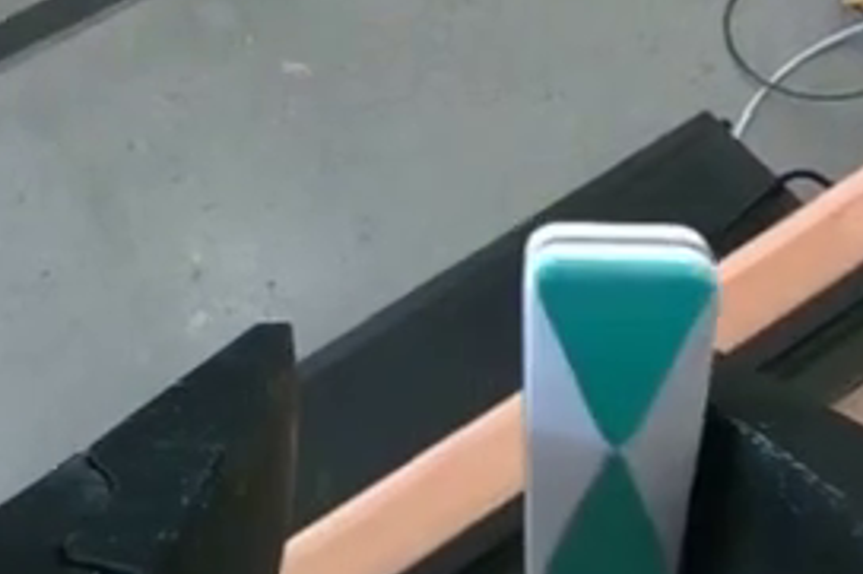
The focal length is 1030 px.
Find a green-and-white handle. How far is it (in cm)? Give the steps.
Pixel: (620, 277)
Edge pixels: (528, 486), (690, 486)
Span in the image = 690 - 528 = 162 px
Real span: about 1.3 cm
Distance = focal length * real span / span in the image = 1030 * 1.3 / 162 = 8.3 cm
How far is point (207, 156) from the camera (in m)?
1.383
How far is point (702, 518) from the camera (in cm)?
8.7
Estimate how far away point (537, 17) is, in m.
1.433
